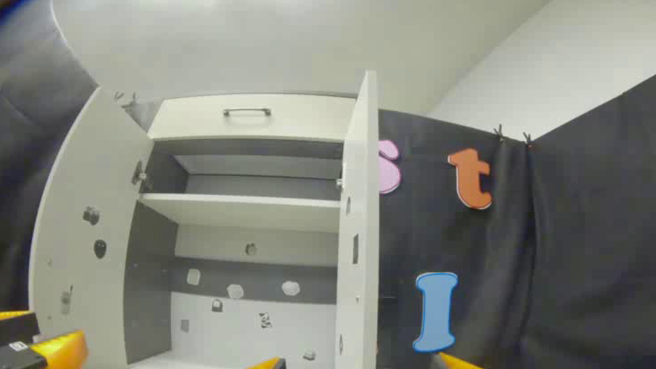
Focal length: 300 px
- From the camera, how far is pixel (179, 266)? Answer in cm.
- Around 74.9 cm
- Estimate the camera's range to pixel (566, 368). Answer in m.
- Around 0.498 m
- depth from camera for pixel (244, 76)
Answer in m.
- Around 2.178 m
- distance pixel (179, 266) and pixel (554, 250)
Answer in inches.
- Around 50.8 in
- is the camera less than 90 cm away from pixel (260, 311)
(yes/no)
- Yes
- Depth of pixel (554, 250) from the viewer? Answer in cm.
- Around 80.0 cm
